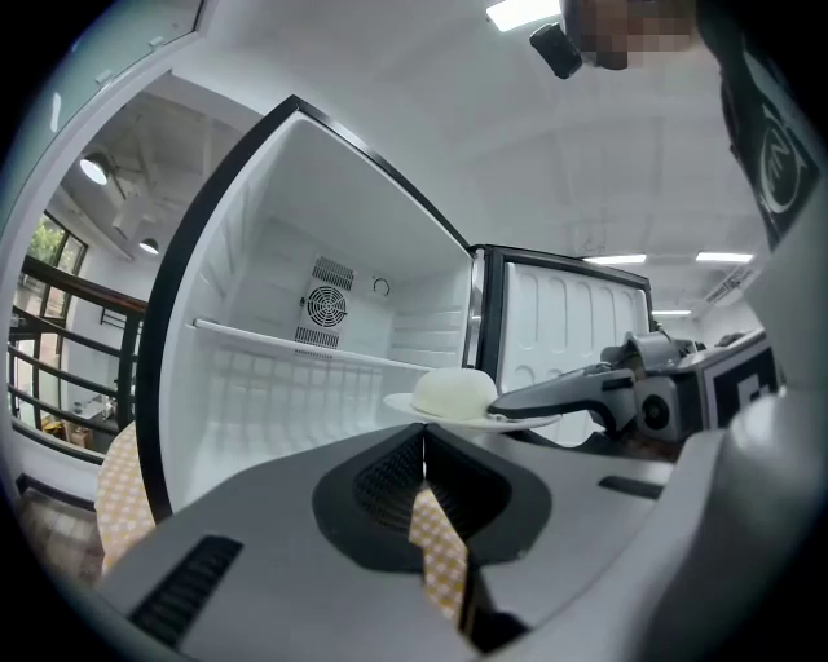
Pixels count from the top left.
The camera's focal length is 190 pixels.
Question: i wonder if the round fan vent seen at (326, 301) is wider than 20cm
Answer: no

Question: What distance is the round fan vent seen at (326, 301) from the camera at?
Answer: 35.6cm

